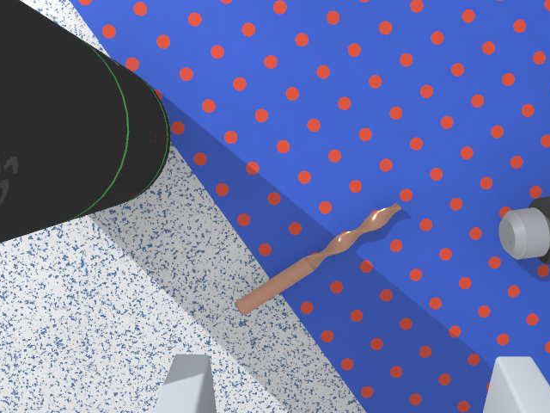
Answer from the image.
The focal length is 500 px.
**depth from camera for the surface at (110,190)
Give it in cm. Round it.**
About 14 cm.

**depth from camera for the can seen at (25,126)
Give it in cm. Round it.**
About 8 cm.

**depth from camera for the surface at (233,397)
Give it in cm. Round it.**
About 21 cm.

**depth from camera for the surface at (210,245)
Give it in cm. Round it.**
About 20 cm.

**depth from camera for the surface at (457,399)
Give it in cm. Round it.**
About 21 cm.

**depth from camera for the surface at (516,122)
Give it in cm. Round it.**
About 19 cm.

